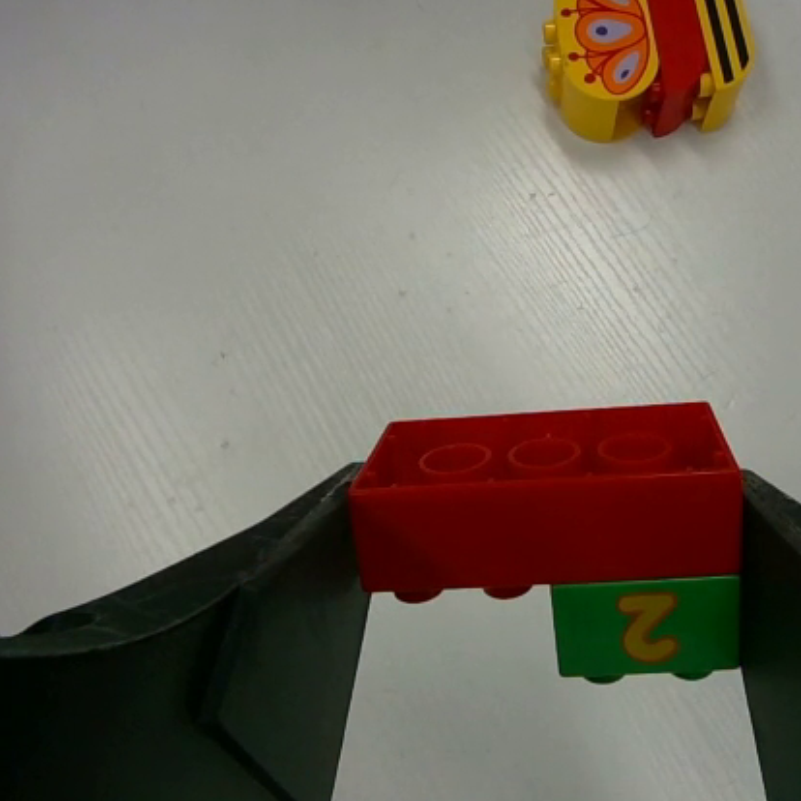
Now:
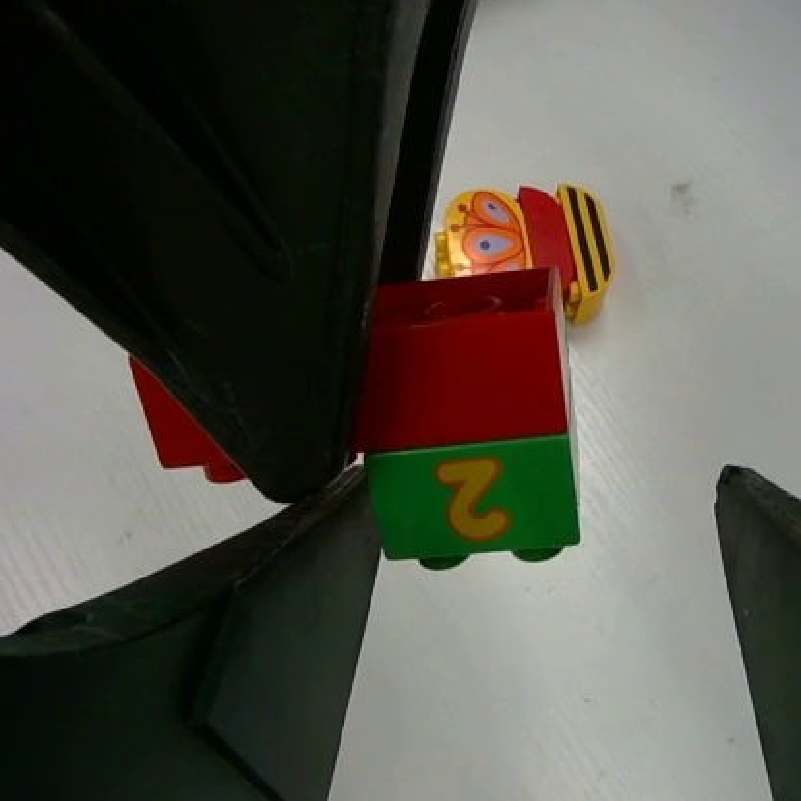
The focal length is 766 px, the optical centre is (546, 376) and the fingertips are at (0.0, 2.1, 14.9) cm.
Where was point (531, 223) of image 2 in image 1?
[654, 6]
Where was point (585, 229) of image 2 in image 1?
[718, 12]
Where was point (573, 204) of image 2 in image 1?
out of view
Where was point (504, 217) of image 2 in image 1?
out of view
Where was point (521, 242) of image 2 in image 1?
[643, 27]
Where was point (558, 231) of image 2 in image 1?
[686, 15]
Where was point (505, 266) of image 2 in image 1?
[626, 54]
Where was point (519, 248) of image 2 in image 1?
[641, 34]
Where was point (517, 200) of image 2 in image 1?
out of view
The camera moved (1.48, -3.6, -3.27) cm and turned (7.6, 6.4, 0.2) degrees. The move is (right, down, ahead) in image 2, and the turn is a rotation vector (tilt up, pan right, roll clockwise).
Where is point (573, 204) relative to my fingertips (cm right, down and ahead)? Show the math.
Match in image 1: out of view, so can't triangulate
Depth by eye: about 36.6 cm
Right of the camera = (x - centre x) * depth / focal length = (573 - 546) * 36.6 / 766 = 1.3 cm
Down from the camera = (y - centre y) * depth / focal length = (204 - 376) * 36.6 / 766 = -8.2 cm
From the fingertips = (right, down, depth) - fingertips = (1.3, -8.2, 36.6) - (0.0, 2.1, 14.9) = (1.3, -10.3, 21.7) cm
Between the fingers? no
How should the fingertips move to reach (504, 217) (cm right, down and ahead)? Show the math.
Match in image 1: out of view, so can't triangulate
Depth by eye: about 35.9 cm
Right of the camera = (x - centre x) * depth / focal length = (504 - 546) * 35.9 / 766 = -2.0 cm
Down from the camera = (y - centre y) * depth / focal length = (217 - 376) * 35.9 / 766 = -7.5 cm
From the fingertips = (right, down, depth) - fingertips = (-2.0, -7.5, 35.9) - (0.0, 2.1, 14.9) = (-2.0, -9.6, 21.0) cm
Between the fingers? no
